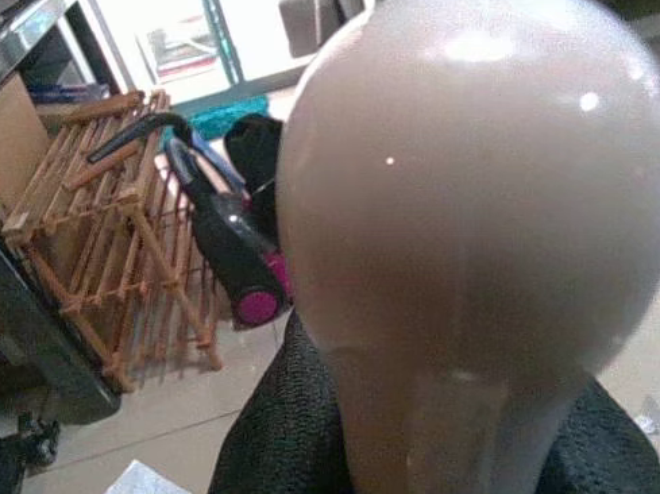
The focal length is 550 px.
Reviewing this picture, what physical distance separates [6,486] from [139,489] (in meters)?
0.254

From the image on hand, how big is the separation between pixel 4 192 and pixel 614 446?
4.028 ft

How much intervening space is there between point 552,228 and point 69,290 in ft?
4.031

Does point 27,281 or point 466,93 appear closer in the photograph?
point 466,93

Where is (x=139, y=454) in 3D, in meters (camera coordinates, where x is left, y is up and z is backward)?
(0.378, -0.414, -1.104)

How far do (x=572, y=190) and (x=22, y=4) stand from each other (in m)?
1.740

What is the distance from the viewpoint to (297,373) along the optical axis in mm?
66

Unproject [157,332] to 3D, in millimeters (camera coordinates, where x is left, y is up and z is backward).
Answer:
(420, -210, -1367)

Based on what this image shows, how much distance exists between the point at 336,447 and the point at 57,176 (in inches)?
48.50

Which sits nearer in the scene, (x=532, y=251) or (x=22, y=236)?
(x=532, y=251)

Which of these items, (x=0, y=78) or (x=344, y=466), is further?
(x=0, y=78)

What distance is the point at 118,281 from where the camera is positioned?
1196 mm

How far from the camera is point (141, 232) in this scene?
40.21 inches

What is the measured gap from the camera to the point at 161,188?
51.38 inches

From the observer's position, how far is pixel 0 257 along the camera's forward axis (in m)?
0.978

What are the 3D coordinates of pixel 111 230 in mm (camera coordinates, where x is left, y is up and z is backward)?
(477, 36, -1239)

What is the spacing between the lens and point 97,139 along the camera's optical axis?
1.266m

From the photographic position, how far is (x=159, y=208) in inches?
50.55

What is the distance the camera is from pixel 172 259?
3.844 feet

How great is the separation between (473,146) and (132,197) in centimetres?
101.7

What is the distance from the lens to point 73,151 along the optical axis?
124.0 centimetres
